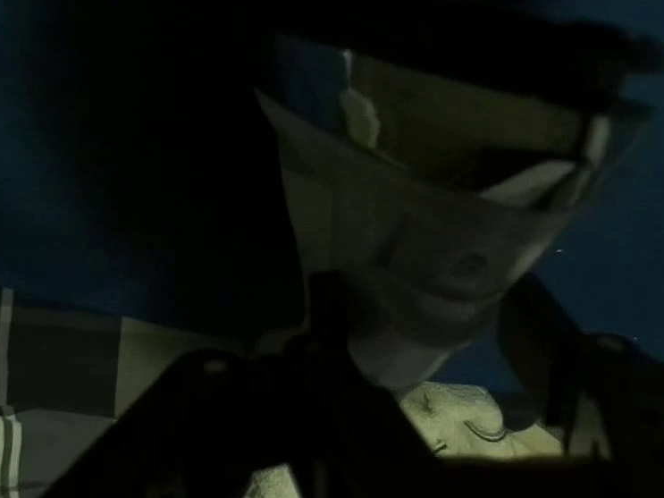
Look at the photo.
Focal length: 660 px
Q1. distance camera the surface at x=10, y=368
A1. 14.6 inches

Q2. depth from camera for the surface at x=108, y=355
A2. 14.9 inches

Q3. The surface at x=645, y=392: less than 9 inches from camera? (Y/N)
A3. Y

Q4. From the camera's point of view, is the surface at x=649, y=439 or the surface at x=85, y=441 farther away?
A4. the surface at x=85, y=441

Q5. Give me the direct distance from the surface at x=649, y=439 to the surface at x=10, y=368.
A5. 14.2 inches

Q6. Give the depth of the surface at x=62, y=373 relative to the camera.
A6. 14.9 inches

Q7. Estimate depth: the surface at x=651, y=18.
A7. 13.2 inches

